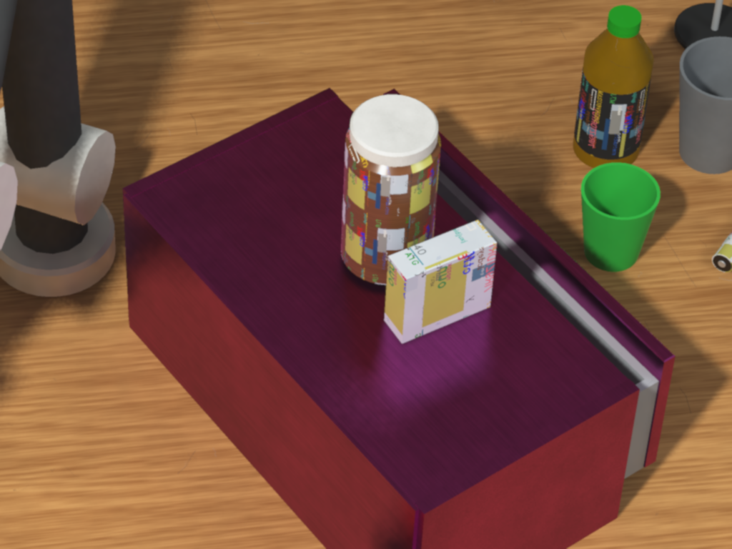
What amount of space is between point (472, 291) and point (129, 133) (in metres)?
0.512

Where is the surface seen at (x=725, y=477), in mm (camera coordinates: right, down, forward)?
(304, 172, 2256)

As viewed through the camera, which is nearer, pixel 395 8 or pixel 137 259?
pixel 137 259

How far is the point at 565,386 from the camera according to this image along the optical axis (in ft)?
6.888

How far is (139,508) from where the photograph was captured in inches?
87.11

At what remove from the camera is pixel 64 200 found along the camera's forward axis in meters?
2.276

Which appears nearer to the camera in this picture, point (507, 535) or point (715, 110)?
point (507, 535)

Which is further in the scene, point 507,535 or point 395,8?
point 395,8

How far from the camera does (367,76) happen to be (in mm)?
2571

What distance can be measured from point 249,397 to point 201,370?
0.077 metres

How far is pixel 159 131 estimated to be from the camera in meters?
2.510

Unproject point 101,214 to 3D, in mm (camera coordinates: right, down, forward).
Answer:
(-237, -53, 2387)

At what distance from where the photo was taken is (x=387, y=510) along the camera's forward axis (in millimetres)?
2055

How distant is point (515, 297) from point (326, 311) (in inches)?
6.08

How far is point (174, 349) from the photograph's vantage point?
227.9 centimetres

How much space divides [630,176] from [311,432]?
45.2 centimetres

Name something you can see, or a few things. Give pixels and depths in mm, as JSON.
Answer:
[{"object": "jar", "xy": [388, 182], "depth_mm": 2069}, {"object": "cup", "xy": [617, 214], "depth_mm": 2425}]

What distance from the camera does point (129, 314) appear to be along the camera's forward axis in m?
2.332
